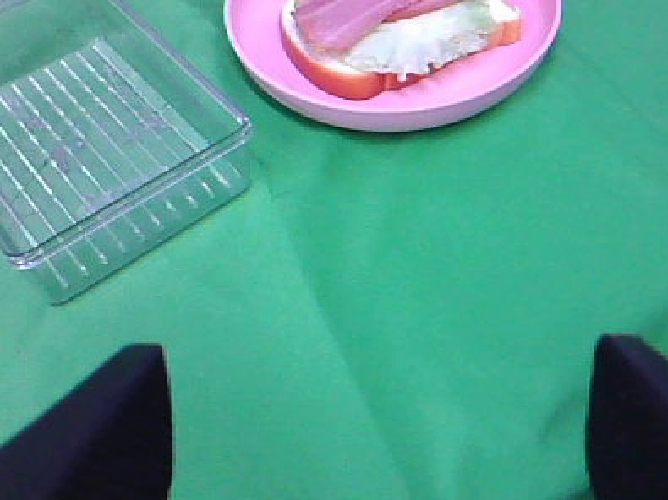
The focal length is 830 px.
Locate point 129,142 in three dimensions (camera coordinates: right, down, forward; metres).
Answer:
(-0.120, -0.063, 0.493)

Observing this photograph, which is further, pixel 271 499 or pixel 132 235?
pixel 132 235

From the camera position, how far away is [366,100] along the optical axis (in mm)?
491

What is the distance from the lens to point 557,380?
1.276 ft

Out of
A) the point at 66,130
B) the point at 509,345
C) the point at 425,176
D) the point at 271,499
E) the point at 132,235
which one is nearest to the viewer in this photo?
the point at 271,499

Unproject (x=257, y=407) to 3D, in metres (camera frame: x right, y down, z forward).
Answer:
(-0.034, 0.072, 0.391)

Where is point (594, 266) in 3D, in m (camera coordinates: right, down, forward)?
(0.133, 0.008, 0.423)

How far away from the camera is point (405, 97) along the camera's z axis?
0.488 metres

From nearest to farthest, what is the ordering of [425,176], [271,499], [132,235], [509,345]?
[271,499] < [509,345] < [132,235] < [425,176]

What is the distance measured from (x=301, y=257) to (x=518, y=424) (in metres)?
0.137

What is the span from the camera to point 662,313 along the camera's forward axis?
41.2 centimetres

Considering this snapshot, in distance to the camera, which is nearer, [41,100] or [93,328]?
[93,328]

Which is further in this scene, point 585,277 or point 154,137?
point 154,137

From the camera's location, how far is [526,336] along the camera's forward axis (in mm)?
402

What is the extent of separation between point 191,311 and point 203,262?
1.15 inches

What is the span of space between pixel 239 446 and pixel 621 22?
14.15 inches

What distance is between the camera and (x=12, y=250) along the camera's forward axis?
40.3 centimetres

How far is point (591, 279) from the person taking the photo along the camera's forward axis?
418 mm

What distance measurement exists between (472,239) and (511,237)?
0.020 m

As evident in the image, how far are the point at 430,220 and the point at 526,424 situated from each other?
4.73 inches

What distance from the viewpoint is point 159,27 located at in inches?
21.74

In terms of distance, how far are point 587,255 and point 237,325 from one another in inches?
7.13

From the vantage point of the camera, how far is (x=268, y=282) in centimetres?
42.9
